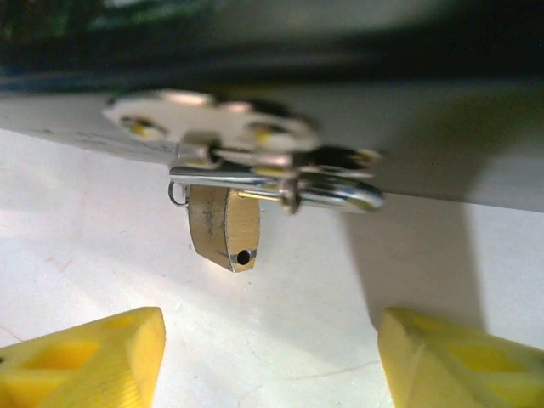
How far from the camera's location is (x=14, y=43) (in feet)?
0.117

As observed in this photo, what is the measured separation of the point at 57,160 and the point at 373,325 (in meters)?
0.180

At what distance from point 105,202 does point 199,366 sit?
0.287ft

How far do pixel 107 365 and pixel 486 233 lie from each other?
9.2 cm

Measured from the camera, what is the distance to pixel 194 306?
12.8 centimetres

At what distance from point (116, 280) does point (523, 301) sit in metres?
0.150

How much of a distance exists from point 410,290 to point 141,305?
4.25 inches

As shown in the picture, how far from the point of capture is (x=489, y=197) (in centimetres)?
6.9

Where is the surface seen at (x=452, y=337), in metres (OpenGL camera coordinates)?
(0.040, -0.030, -0.073)

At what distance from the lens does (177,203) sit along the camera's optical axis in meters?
0.135

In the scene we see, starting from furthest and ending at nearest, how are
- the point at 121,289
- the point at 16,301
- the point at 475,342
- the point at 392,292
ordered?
the point at 16,301, the point at 121,289, the point at 392,292, the point at 475,342

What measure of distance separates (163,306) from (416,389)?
0.321 ft

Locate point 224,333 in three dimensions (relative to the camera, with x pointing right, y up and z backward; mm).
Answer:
(-16, -47, -120)

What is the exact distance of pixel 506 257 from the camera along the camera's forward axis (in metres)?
0.082

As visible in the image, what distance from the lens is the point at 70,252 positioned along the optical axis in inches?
6.66

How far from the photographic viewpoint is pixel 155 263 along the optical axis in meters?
0.139

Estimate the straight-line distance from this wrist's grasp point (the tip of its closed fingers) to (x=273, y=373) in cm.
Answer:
2.7

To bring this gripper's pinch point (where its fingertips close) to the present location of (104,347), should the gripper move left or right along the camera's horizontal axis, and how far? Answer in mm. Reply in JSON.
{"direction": "left", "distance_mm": 36}

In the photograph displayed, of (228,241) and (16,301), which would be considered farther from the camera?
(16,301)

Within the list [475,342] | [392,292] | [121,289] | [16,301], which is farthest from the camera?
[16,301]

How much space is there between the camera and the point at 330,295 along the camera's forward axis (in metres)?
0.103

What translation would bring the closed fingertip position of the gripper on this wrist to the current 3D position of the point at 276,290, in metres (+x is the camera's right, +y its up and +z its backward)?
(0.001, 0.005, -0.018)

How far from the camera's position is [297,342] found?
0.106 m

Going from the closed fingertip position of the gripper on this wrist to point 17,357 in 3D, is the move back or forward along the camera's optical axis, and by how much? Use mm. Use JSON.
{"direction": "back", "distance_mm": 29}

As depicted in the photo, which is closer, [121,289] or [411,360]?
[411,360]

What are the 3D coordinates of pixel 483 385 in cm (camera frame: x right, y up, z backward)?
(3.7, -3.1, -5.7)

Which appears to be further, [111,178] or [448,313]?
[111,178]
